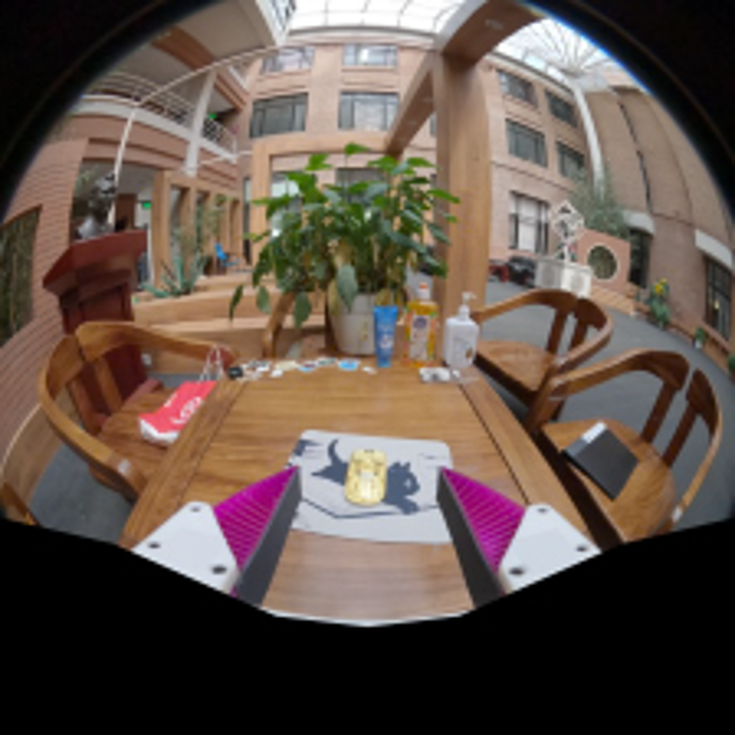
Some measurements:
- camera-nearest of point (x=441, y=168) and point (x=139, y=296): point (x=441, y=168)
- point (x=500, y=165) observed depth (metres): 5.41
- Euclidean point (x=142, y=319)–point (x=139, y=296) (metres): 1.19
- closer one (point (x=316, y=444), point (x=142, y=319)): point (x=316, y=444)
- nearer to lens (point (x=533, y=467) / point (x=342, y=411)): point (x=533, y=467)
